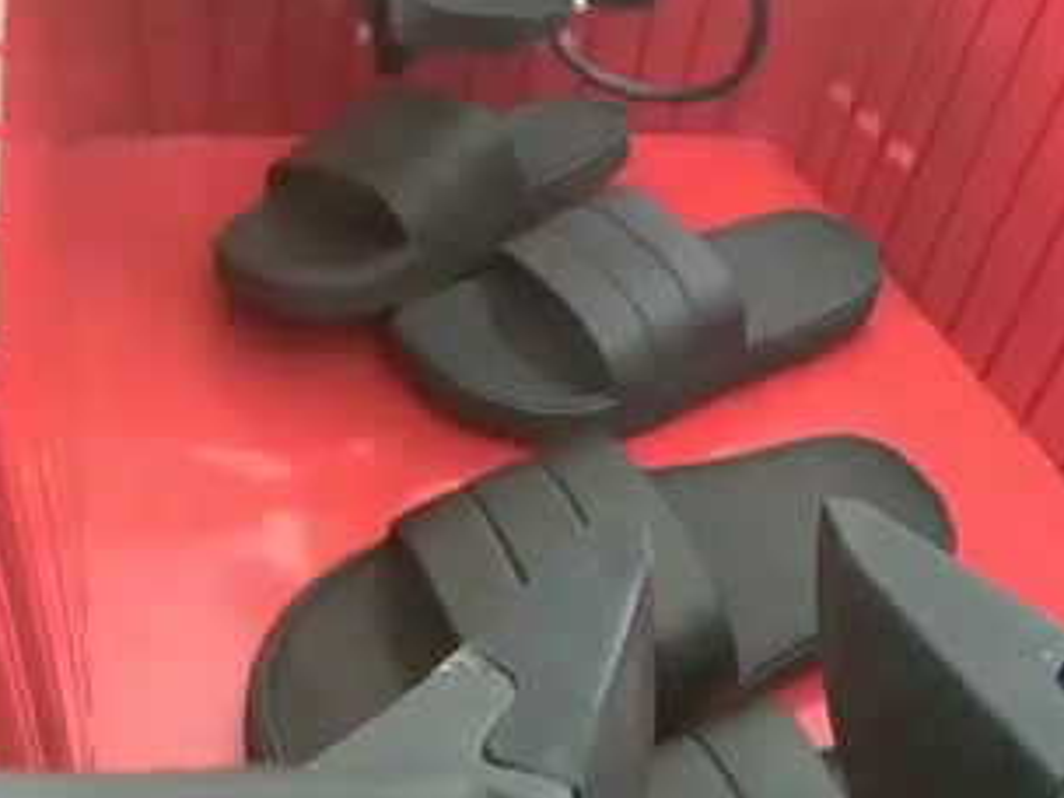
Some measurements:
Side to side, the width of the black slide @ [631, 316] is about 98 millimetres.
